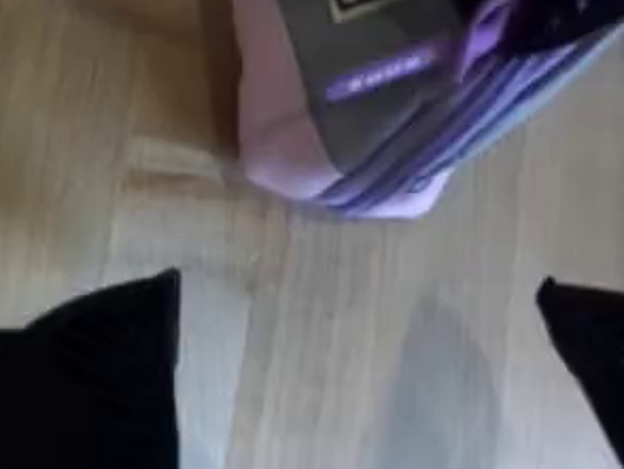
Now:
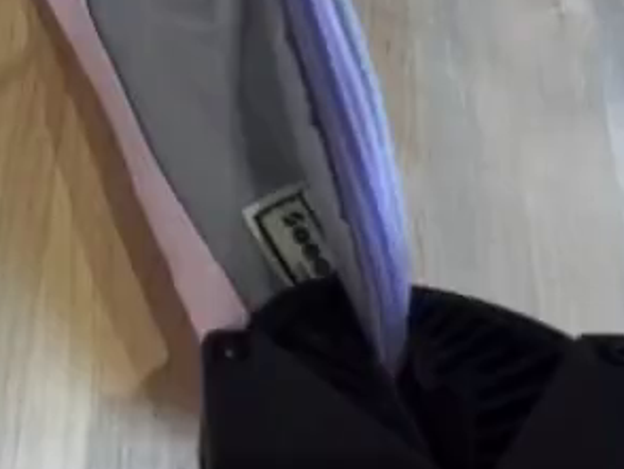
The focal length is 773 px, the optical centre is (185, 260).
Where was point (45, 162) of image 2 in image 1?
out of view
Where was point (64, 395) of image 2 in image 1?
[44, 5]
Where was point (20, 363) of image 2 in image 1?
out of view
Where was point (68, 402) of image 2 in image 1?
[47, 12]
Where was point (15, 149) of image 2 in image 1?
out of view
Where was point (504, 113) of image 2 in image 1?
out of view
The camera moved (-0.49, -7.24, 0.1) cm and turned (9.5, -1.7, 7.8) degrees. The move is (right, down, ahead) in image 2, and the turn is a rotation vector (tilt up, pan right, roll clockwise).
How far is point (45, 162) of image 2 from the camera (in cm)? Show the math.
Match in image 1: out of view, so can't triangulate
Estimated depth ≈ 26.4 cm
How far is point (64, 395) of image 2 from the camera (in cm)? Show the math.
Match in image 1: (44, 5)
Lens distortion: small
Without the rotation = (44, 5) rotated by (-9.5, 1.7, -7.8) degrees = (49, 160)
Shift in y = 160 − 395 = -235 px
Pixels from centre = 160 − 260 = -100 px
Depth = (focal length × move down − pixels from centre × move ahead) / shift = (773 × (-7.24) − (-100) × 0.1) / (-235) = (-5596.52 − (-10)) / (-235) = -5586.52 / (-235) = 23.8 cm
